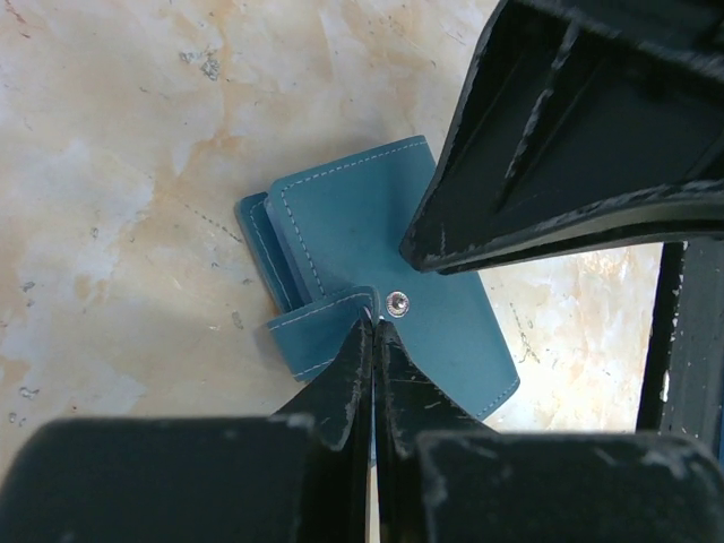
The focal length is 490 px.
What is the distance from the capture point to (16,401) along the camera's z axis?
13.0 centimetres

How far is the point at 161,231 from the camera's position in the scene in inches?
6.02

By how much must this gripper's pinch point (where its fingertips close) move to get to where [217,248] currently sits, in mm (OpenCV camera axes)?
(-51, -27, 12)

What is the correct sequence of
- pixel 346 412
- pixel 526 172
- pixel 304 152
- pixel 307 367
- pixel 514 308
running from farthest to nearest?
pixel 514 308
pixel 304 152
pixel 307 367
pixel 526 172
pixel 346 412

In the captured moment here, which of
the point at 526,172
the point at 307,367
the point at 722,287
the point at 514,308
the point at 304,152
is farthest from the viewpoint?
the point at 722,287

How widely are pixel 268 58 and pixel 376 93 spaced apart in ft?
0.15

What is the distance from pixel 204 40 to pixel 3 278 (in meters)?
0.10

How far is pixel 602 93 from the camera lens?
112 millimetres

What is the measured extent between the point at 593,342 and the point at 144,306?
213mm

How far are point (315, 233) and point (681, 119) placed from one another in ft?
0.32

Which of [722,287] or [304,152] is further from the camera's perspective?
[722,287]

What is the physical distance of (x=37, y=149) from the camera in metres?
0.14

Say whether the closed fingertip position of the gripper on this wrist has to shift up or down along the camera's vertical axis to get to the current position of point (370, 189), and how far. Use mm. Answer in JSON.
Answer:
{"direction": "up", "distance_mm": 47}

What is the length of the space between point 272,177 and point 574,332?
167 millimetres

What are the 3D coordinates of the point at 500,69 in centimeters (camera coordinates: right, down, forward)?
(3.7, -5.4, 12.9)

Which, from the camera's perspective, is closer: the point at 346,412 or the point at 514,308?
the point at 346,412

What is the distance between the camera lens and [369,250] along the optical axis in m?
0.16

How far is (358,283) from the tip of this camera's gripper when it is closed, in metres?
0.02

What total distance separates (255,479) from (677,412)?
31.7cm

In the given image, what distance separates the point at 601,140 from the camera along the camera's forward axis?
0.364ft

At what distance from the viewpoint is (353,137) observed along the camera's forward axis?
7.58 inches

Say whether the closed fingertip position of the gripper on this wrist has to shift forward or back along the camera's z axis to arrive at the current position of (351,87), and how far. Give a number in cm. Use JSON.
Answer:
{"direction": "forward", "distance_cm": 4.6}

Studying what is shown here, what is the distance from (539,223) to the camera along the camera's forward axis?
0.12m

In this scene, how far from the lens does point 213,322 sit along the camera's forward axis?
0.16 metres

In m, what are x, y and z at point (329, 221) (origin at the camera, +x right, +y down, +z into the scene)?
(-0.010, -0.016, 0.155)

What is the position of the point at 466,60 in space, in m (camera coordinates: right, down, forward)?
(0.050, -0.100, 0.229)

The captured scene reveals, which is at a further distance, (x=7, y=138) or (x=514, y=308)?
(x=514, y=308)
